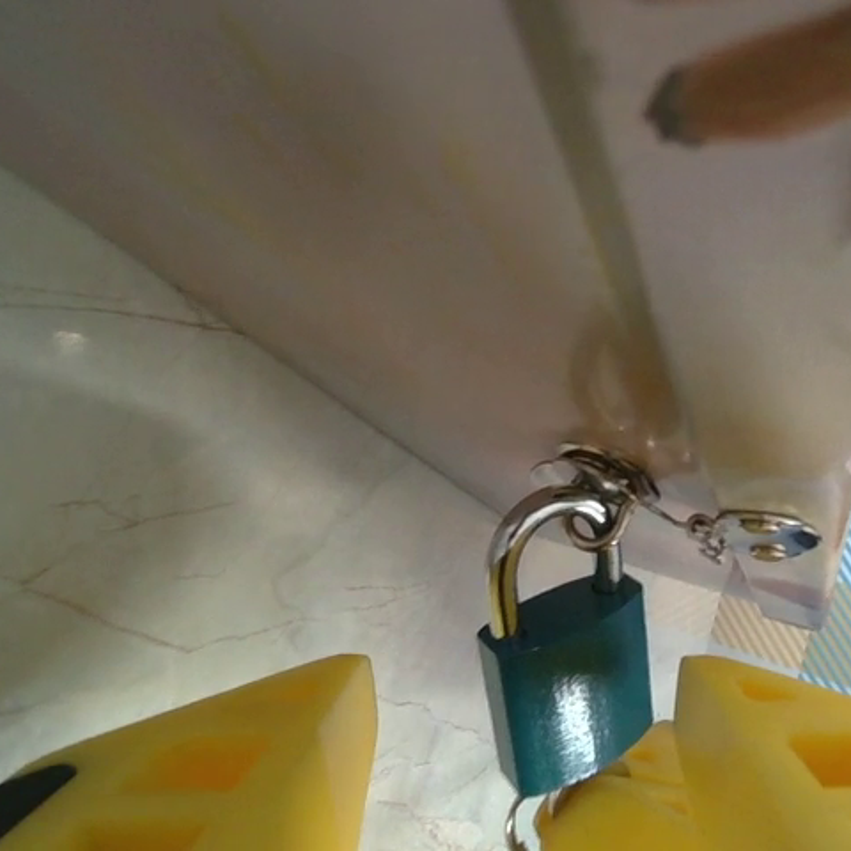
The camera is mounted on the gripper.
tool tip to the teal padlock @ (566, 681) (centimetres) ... 0.6
